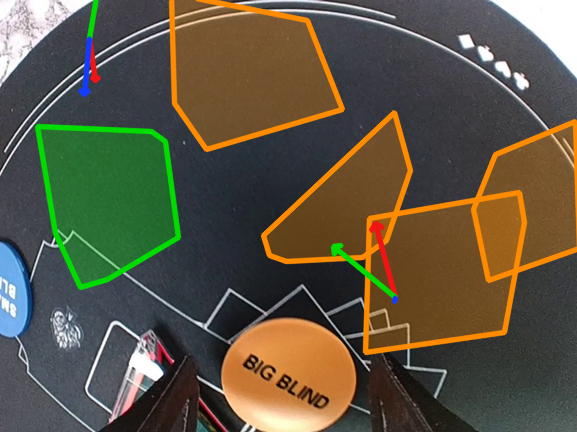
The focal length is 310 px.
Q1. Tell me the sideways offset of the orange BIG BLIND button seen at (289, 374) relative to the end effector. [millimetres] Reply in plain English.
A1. 2 millimeters right.

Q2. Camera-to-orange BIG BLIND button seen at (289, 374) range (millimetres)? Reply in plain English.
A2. Roughly 101 millimeters from the viewpoint.

